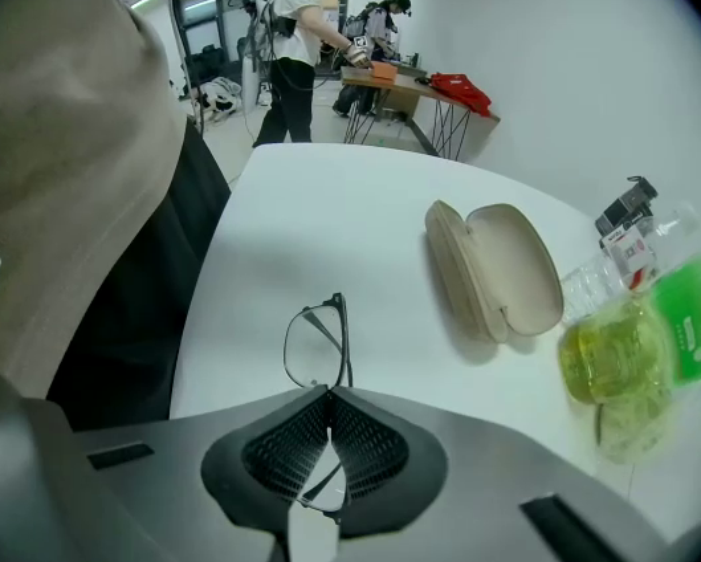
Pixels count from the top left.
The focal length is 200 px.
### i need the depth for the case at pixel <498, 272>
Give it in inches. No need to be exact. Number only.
9

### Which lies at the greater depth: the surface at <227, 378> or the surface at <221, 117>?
surface at <221, 117>

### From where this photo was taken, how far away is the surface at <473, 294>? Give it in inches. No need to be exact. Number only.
6

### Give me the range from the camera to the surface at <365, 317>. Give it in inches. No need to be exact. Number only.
7

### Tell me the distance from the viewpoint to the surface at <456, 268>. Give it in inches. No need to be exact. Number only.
7

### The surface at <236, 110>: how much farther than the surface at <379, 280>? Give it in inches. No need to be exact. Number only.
74

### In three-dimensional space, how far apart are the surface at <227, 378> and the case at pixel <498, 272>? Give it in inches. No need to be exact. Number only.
12

